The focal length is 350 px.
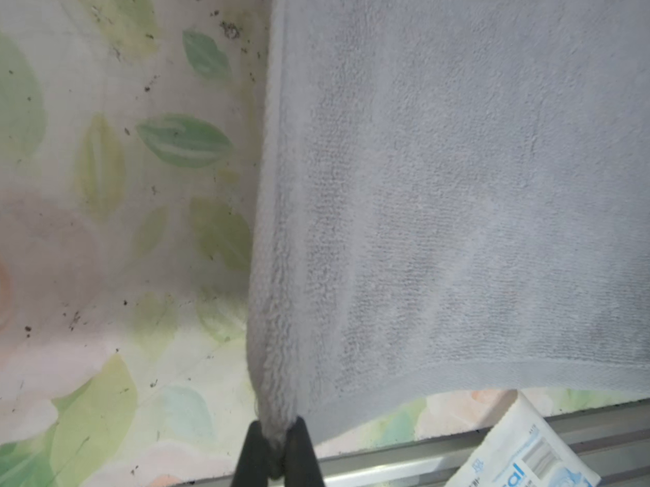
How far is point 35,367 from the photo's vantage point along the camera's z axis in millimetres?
130

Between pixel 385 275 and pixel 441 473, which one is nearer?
pixel 385 275

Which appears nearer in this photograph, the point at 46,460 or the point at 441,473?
the point at 46,460

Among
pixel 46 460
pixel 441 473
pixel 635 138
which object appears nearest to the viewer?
pixel 46 460

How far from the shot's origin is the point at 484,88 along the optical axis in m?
0.161

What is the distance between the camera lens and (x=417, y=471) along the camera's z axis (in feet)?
0.696

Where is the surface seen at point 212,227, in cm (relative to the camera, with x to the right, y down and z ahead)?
(-5.0, -0.7, 14.8)

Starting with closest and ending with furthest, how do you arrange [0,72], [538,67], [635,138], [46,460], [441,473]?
[0,72] < [46,460] < [538,67] < [635,138] < [441,473]

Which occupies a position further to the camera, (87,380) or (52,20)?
(87,380)

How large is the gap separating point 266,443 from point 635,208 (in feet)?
0.722

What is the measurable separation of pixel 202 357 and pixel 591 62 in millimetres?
220

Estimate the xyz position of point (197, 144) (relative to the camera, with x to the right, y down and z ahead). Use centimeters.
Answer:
(-5.4, -3.9, 14.0)

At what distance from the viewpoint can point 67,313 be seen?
0.131 meters

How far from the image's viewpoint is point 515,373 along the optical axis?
21.0 centimetres

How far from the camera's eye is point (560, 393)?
242 millimetres

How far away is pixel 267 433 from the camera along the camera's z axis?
85 mm

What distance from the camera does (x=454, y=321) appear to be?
0.593ft

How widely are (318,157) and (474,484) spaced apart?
20.0 cm

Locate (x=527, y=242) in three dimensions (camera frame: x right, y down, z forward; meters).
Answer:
(0.096, -0.001, 0.184)

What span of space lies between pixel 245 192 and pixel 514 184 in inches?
4.91

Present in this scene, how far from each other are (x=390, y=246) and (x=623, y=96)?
0.134 metres

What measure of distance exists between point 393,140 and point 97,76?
12.0 centimetres

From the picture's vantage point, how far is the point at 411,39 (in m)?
0.148
